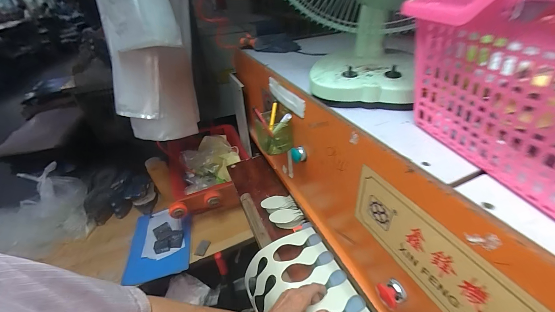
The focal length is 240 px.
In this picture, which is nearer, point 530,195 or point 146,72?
point 530,195

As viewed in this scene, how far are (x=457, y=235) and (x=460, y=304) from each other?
0.092 m

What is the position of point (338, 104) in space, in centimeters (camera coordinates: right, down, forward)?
(11.2, -9.6, 45.0)

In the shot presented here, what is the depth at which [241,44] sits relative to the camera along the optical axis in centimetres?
91.9

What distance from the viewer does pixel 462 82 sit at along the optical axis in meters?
0.270

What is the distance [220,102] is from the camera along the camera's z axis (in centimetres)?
154.7

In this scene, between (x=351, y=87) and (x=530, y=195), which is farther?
(x=351, y=87)

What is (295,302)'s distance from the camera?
1.548 ft

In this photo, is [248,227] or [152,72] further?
[248,227]

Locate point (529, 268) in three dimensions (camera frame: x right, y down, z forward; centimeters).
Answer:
(21.1, 9.4, 20.4)

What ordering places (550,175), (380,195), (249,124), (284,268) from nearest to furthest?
1. (550,175)
2. (380,195)
3. (284,268)
4. (249,124)

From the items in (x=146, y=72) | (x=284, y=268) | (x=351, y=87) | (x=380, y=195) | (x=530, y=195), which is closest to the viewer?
(x=530, y=195)

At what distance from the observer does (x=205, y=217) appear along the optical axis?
1.068 metres

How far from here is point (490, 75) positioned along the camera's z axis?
0.760ft

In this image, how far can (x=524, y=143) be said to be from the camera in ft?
0.733

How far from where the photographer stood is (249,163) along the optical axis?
102.1 centimetres

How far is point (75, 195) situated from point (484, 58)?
140.4 centimetres

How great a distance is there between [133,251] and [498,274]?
1080mm

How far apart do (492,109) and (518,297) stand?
176 mm

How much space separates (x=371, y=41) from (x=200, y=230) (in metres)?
0.911

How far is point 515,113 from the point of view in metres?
0.225

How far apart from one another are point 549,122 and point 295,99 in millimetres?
385

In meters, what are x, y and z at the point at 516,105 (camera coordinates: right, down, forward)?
(0.214, -0.045, 0.218)
